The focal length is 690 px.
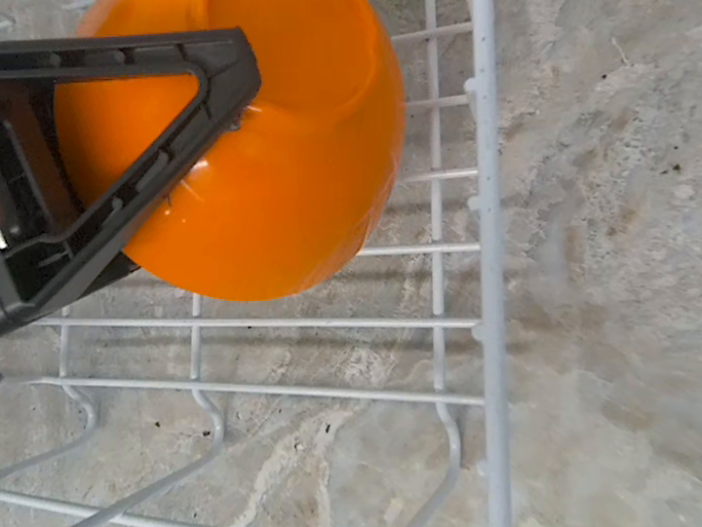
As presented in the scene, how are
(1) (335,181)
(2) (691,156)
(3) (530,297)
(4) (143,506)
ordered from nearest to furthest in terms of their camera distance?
(1) (335,181), (2) (691,156), (3) (530,297), (4) (143,506)

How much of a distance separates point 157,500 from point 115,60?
0.229m

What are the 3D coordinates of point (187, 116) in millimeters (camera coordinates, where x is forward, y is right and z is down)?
(169, -41, -35)

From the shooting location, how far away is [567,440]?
0.252m

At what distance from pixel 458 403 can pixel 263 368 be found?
0.330 feet

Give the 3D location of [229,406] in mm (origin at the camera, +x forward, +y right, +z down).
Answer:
(321, -56, 59)

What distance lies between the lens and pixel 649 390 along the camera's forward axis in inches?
9.43

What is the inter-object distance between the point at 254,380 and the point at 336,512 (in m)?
0.063

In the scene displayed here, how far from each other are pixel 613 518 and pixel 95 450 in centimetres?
24.5

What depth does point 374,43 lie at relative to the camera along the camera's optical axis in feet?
0.700

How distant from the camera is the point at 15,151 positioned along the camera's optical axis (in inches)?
6.61

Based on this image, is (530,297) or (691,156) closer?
(691,156)

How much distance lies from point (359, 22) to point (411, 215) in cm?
9.1

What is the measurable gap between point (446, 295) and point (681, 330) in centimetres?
8.4

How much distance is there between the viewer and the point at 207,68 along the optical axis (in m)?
0.171

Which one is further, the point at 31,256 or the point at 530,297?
the point at 530,297

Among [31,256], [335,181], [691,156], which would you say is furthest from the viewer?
[691,156]

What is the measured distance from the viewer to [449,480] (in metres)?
0.264

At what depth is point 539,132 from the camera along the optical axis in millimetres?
260

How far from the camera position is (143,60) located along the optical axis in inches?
6.65

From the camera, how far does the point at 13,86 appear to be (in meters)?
0.168

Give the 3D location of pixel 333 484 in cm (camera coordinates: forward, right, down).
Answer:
(29.5, -0.8, 8.4)

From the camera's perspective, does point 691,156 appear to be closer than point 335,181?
No
